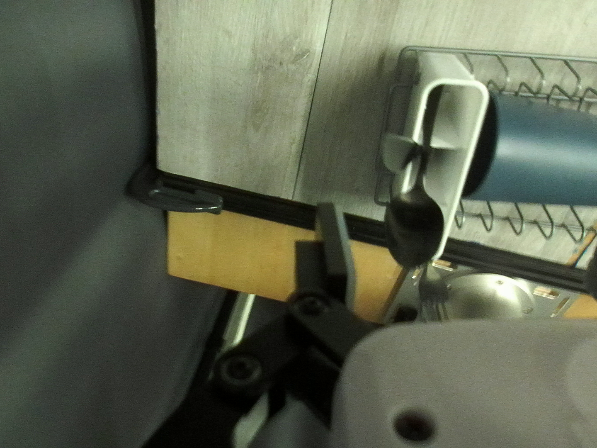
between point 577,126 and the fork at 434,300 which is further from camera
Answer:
the fork at 434,300
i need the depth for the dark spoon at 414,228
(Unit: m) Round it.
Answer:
roughly 0.38 metres
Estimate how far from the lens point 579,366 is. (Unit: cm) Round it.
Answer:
roughly 7 centimetres
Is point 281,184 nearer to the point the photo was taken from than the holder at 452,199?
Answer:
no
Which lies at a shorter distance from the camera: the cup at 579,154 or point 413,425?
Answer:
point 413,425
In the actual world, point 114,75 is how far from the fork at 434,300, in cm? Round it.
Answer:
roughly 44 centimetres
